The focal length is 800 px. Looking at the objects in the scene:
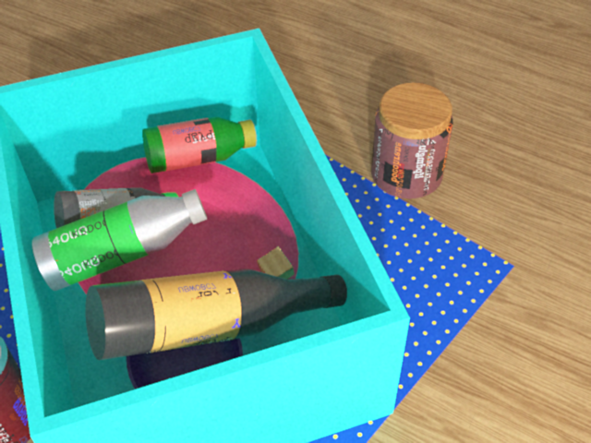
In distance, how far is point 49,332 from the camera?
0.740 meters

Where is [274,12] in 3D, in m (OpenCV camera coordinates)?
(-0.031, -0.310, 1.179)

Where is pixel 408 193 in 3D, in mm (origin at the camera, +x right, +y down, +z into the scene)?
(132, -33, 926)

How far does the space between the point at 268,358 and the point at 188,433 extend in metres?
0.105

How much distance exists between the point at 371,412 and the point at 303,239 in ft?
0.746

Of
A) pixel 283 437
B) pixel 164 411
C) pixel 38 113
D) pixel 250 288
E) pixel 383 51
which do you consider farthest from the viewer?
pixel 383 51

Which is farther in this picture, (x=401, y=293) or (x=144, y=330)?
(x=401, y=293)

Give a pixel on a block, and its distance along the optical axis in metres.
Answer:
(275,264), 0.781 metres

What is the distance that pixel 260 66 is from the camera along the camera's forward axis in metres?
0.870

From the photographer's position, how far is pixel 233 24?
3.811ft

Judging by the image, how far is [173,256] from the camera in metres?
0.805

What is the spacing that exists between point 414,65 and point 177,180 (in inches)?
16.13

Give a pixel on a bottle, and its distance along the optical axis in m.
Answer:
(199, 308), 0.650 m

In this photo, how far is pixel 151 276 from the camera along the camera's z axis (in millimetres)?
783

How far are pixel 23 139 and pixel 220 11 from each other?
0.427 m

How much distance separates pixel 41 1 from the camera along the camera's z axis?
120.5 centimetres

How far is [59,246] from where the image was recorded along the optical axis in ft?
2.311

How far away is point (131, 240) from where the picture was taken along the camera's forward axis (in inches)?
27.88
